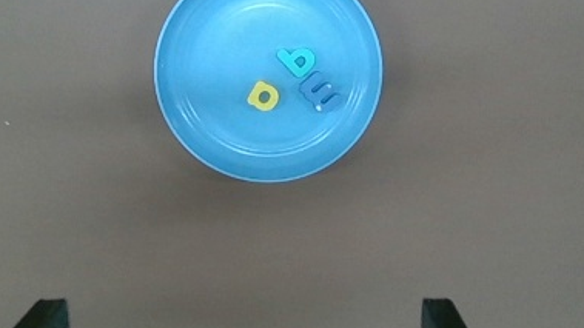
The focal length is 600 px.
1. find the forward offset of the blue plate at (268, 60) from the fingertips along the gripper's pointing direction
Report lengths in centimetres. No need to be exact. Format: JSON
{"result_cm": 38}
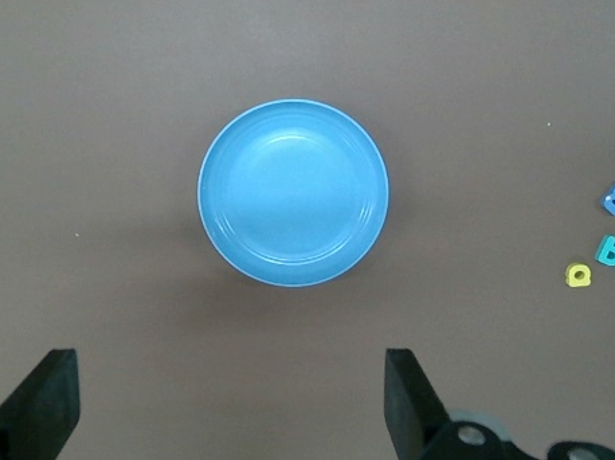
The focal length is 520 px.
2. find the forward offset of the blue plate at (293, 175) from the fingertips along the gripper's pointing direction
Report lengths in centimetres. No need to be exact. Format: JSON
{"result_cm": 40}
